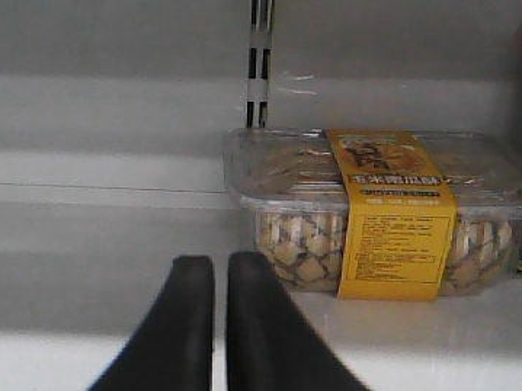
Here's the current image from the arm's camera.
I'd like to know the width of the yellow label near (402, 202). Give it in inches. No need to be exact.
3 inches
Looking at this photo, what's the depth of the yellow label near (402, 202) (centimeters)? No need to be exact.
50 centimeters
